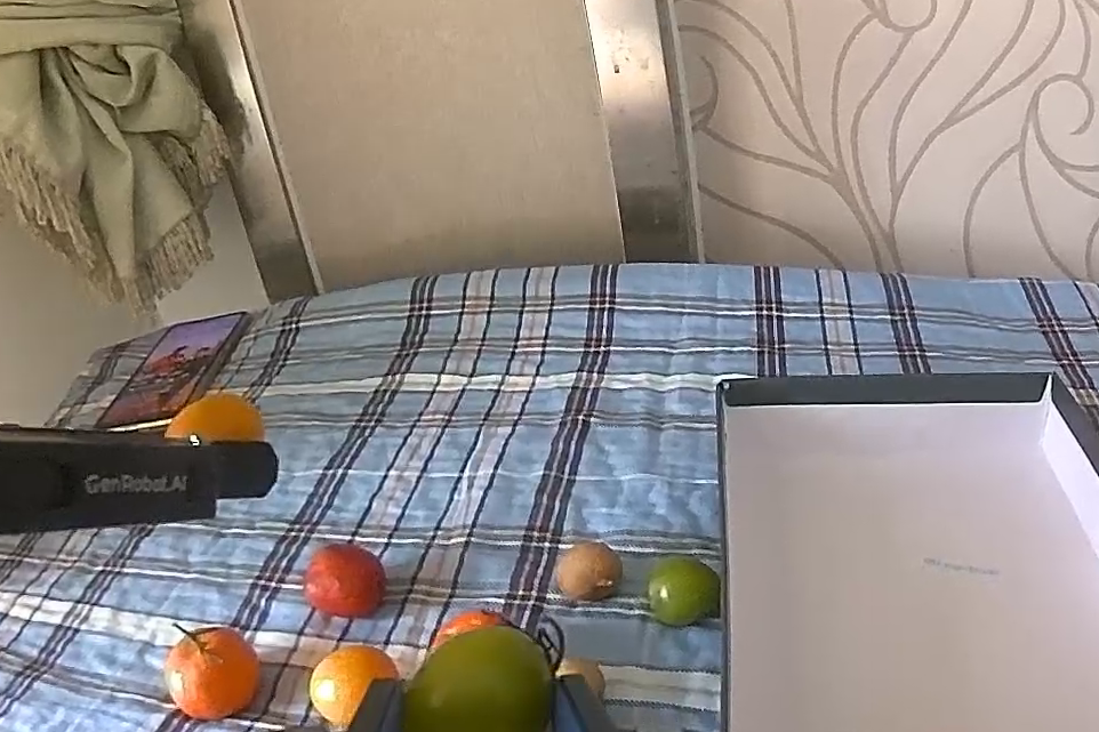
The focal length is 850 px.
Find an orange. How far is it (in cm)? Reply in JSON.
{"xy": [328, 693], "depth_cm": 30.7}
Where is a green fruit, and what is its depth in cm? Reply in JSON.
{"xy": [480, 698], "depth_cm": 13.2}
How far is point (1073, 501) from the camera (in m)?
0.312
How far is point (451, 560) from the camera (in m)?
0.383
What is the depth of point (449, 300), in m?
0.576
